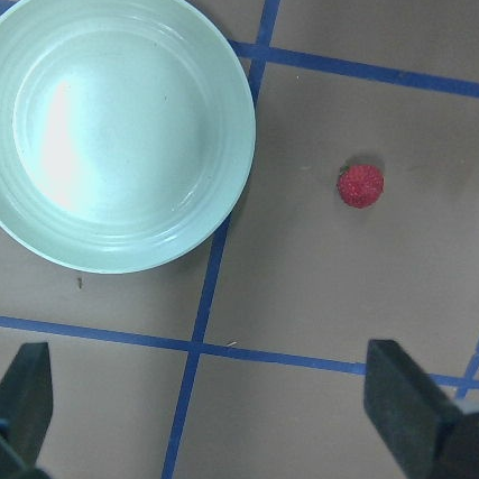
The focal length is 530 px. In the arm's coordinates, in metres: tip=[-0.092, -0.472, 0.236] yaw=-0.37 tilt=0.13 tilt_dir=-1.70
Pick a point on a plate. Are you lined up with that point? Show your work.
Plate: at (107, 122)
Going straight down, the gripper lands at: (181, 175)
Error right in the picture ≈ -0.052 m
Error up in the picture ≈ 0.039 m
Picture right, in the arm's axes = (cos(yaw), sin(yaw)) = (cos(-0.37), sin(-0.37)) = (0.932, -0.362)
Picture up, in the arm's axes = (-sin(yaw), cos(yaw)) = (0.362, 0.932)
Move = error right × picture right + error up × picture up = -0.052 × (0.932, -0.362) + 0.039 × (0.362, 0.932) = (-0.034, 0.055) m
New position = tip + move = (-0.092, -0.472) + (-0.034, 0.055) = (-0.126, -0.417) m
Distance to move = √((-0.034)² + 0.055²) = 0.065 m
Lined up (within 0.02 m)? 0.065 ≥ 0.02, so no
